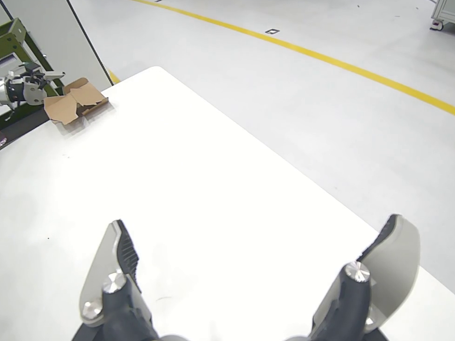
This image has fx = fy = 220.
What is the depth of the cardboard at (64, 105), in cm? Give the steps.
Real size ≈ 13.9 cm
Edge pixels: (48, 115), (95, 88)
Size in the image = sqrt((95 - 48)^2 + (115 - 88)^2) = 54 px
Distance from the camera = focal length * real size / size in the image = 220 * 13.9 / 54 = 56.6 cm
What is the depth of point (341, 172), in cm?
114.4
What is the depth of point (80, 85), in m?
0.59
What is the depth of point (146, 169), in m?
0.44
